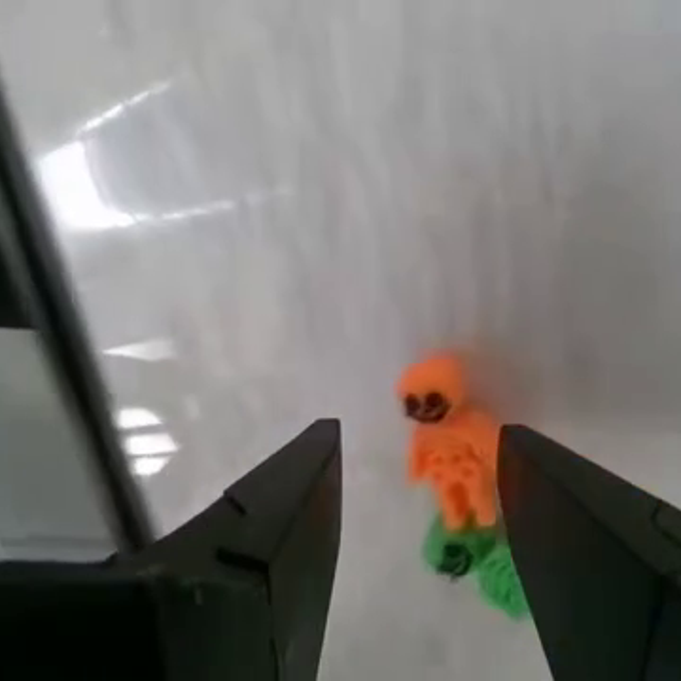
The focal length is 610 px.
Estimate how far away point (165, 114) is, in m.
0.124
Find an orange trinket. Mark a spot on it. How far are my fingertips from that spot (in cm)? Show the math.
Where the fingertips would meet: pixel (420, 448), depth ≈ 10.9 cm
Orange trinket: pixel (445, 451), depth ≈ 12.1 cm
Ahead = object depth − fingertip depth = 12.1 − 10.9 = 1.2 cm
Right of the fingertips ≈ 0.6 cm
Down from the fingertips ≈ 0.3 cm
Straight-line distance = √(ahead² + right² + down²) = √(1.2² + 0.6² + 0.3²) = 1.4 cm
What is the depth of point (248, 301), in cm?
13.0
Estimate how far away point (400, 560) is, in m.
0.137
